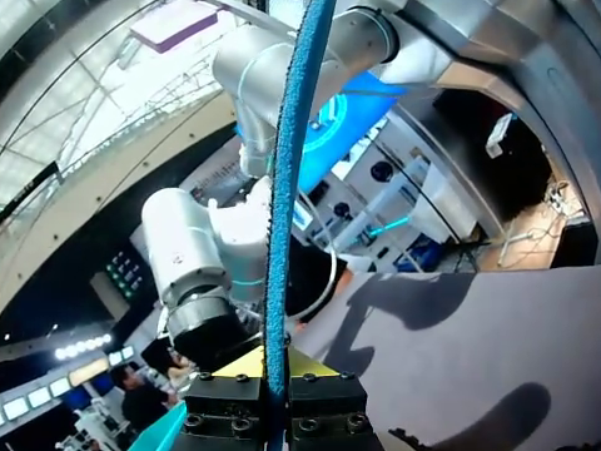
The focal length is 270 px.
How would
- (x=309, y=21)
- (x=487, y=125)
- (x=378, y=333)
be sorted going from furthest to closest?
(x=487, y=125), (x=378, y=333), (x=309, y=21)

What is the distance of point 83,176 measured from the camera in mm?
4296

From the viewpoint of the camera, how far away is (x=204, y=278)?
0.287 m

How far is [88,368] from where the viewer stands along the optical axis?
3.680 m

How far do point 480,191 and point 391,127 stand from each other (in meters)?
1.841

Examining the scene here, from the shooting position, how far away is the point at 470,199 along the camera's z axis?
63.14 inches

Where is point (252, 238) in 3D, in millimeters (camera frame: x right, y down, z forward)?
(-75, 20, 407)

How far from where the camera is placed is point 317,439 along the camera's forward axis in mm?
57

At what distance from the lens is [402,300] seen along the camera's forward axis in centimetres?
53.7

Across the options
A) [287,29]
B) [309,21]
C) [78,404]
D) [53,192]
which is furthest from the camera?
[53,192]

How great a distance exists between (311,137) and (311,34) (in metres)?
1.553

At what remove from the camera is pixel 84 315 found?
4.109m

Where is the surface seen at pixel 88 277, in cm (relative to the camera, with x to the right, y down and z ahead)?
(-461.8, 105.2, 434.3)

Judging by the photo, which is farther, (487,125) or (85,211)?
(85,211)

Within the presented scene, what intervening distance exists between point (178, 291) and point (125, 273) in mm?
5913

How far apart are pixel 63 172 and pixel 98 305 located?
10.434ft

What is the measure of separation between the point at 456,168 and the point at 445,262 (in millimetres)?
918

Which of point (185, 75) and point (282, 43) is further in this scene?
point (185, 75)

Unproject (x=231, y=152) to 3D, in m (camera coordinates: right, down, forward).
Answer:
(-1.667, -1.817, 6.168)

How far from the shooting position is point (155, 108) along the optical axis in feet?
15.794

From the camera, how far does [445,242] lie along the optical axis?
6.776 ft

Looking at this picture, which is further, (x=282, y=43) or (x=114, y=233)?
(x=114, y=233)

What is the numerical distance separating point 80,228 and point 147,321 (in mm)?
2576
